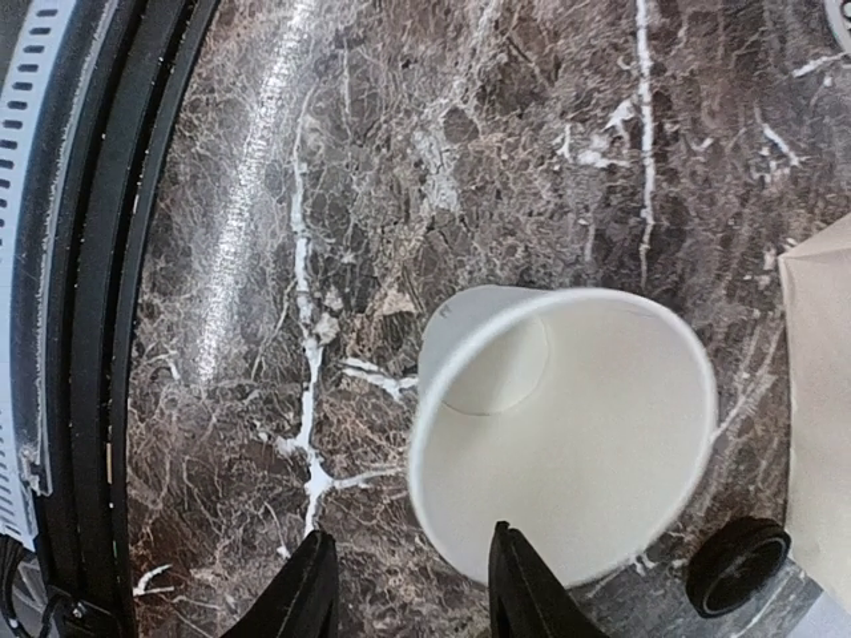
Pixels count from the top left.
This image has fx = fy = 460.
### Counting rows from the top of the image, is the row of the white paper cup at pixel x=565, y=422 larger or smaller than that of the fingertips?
Smaller.

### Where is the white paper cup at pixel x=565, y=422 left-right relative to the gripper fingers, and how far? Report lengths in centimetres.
5.8 cm to the right.

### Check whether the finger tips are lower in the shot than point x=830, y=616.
No.

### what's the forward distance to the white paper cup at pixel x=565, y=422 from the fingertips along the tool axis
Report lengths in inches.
~2.7 in.

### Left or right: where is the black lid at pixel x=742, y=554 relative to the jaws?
Right.

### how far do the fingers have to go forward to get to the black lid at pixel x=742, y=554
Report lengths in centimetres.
~7.5 cm.

